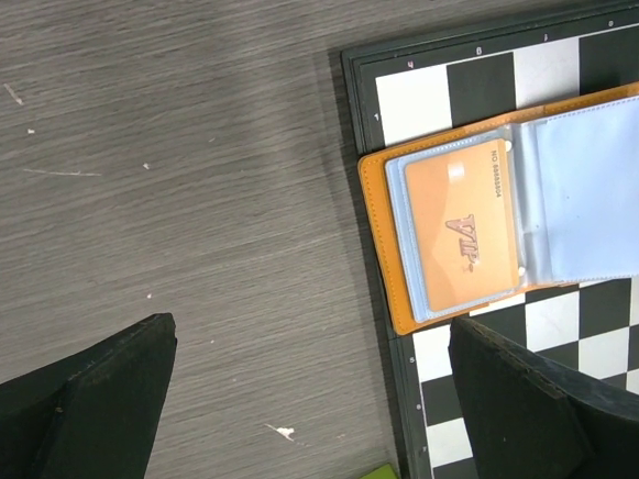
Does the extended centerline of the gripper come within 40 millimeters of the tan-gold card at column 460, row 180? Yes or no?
no

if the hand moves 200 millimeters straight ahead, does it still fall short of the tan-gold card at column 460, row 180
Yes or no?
no

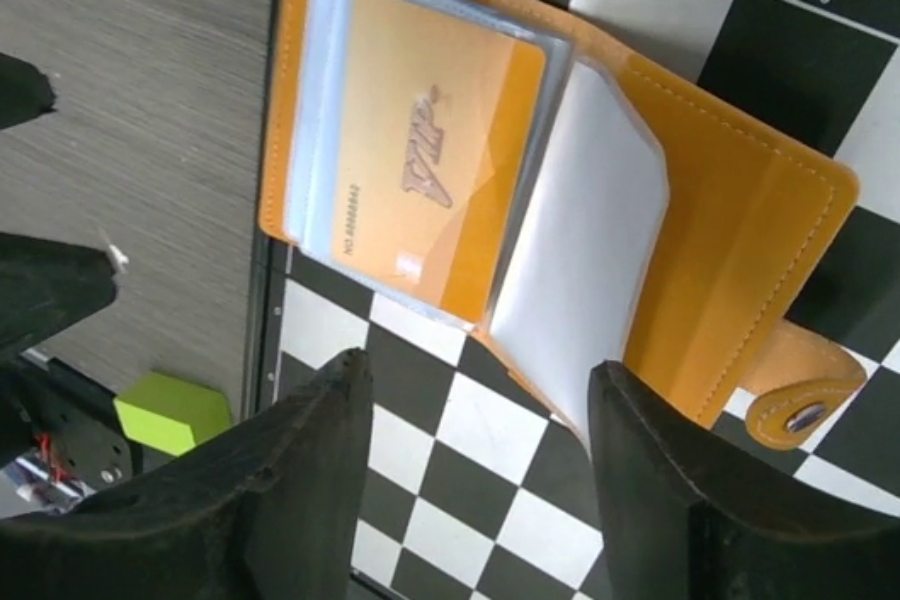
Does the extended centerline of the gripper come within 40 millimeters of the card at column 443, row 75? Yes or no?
yes

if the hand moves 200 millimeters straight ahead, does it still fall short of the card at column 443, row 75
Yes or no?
no

